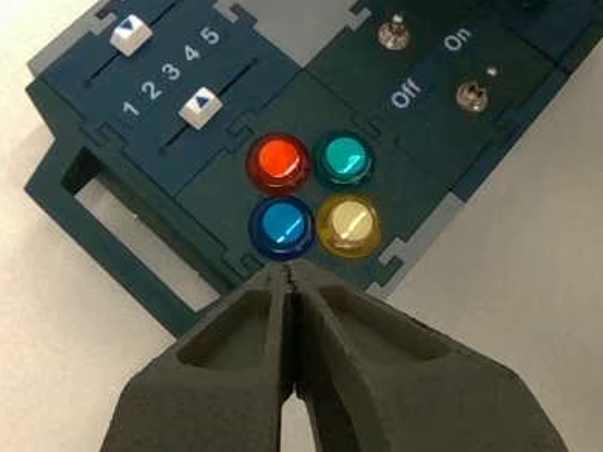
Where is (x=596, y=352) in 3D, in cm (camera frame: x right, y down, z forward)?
(17.7, 7.6, 42.7)

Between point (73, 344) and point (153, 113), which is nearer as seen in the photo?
point (153, 113)

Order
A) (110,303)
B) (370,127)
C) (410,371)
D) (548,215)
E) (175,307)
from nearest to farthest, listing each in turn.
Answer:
1. (410,371)
2. (175,307)
3. (370,127)
4. (110,303)
5. (548,215)

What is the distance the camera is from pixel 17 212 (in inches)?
15.57

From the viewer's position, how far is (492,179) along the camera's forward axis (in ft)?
1.461

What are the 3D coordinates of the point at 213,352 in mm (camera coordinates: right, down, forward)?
(-12, 18, 94)

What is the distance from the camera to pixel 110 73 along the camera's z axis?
0.343 metres

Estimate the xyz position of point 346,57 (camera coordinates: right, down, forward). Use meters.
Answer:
(0.024, -0.092, 0.362)

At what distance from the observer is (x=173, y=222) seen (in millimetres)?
328

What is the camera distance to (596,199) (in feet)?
1.481

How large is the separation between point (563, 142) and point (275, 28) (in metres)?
0.218

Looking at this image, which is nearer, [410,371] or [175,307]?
[410,371]

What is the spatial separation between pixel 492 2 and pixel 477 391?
0.343 metres

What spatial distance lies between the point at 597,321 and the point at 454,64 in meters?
0.188

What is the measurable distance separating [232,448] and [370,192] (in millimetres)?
277

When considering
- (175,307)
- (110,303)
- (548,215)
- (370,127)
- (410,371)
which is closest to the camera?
(410,371)

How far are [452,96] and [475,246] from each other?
0.111m

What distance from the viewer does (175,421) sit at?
0.076m

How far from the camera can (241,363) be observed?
0.299ft

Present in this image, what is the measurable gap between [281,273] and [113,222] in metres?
0.277

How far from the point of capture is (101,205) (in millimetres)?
383

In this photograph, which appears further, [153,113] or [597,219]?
[597,219]

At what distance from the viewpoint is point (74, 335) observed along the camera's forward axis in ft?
1.261
